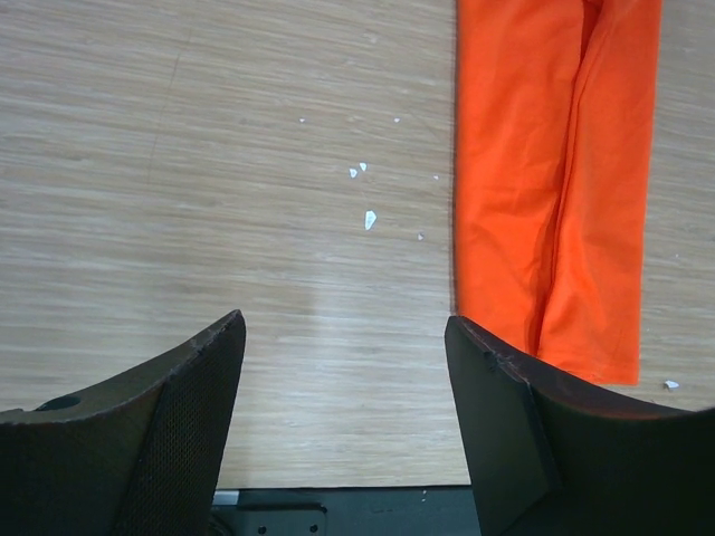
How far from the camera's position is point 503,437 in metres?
0.096

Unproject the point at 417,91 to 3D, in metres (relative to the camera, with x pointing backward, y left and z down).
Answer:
(-0.381, -0.051, -0.156)

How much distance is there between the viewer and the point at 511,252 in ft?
1.281

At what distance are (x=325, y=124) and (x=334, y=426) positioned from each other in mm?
248

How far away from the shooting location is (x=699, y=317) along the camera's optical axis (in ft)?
1.446

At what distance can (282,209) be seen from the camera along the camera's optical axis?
35.3cm

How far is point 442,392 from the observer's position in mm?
380

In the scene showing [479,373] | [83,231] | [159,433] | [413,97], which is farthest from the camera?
[413,97]

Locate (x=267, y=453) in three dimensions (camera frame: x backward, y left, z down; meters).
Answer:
(-0.347, 0.072, 0.146)

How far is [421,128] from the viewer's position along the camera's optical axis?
38.1 centimetres

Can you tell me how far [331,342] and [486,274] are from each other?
14.7 centimetres

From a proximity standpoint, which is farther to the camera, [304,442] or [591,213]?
[591,213]

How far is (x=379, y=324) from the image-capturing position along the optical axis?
369mm

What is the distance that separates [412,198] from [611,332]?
227 millimetres

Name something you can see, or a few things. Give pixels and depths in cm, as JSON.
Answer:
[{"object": "strip", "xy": [503, 246], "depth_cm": 38.9}, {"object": "orange t-shirt", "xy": [554, 190], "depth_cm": 40.0}]

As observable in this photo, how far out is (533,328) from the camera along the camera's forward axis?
39.0 cm

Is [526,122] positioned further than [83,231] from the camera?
Yes

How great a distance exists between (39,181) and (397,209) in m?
0.272
